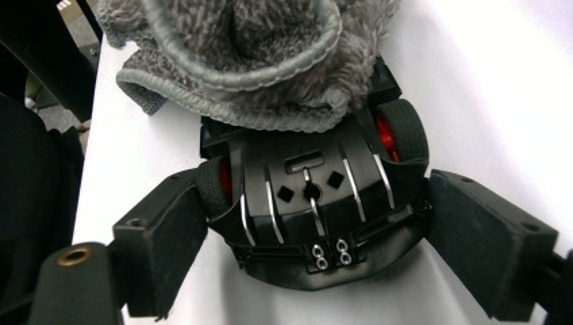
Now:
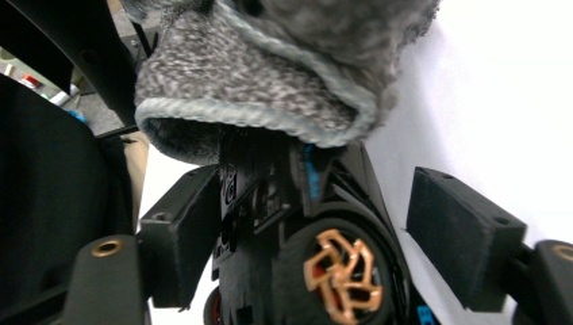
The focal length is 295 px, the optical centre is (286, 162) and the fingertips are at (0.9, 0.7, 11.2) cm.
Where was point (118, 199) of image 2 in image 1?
[71, 183]
